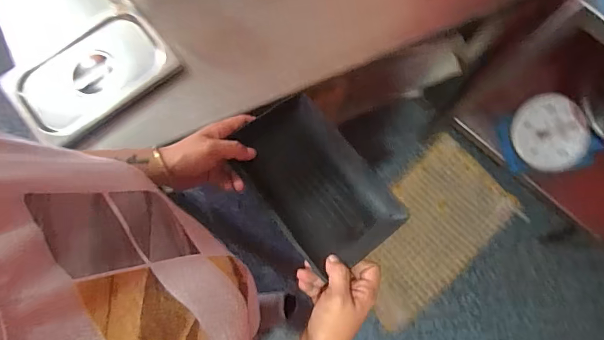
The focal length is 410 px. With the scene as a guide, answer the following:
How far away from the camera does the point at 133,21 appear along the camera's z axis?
72.3 centimetres

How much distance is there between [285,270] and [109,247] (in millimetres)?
1095

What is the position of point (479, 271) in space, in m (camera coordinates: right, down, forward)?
(0.609, 0.351, 1.414)

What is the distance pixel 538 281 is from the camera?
1332 mm

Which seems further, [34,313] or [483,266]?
[483,266]

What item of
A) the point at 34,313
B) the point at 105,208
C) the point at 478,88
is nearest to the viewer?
the point at 34,313

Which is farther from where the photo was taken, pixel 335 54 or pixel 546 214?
pixel 546 214

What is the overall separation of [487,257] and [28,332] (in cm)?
145.5

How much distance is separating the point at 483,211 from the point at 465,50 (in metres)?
0.572

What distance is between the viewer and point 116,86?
0.708 m

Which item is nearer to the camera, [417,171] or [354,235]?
[354,235]

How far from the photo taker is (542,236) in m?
1.348

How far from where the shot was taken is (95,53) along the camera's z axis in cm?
71.2

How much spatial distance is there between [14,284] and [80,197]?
9.2 centimetres

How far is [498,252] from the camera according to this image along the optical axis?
140.4cm

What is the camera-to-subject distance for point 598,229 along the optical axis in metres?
1.266

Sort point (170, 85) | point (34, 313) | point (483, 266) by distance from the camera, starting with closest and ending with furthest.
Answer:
point (34, 313)
point (170, 85)
point (483, 266)

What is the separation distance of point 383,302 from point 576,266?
1.993 feet

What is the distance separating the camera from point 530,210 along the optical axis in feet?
4.487

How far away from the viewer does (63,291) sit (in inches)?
9.24

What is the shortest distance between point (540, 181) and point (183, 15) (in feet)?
3.966

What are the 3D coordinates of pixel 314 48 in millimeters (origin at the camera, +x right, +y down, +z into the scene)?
(23, -222, 753)

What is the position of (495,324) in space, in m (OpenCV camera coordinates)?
(0.632, 0.504, 1.346)
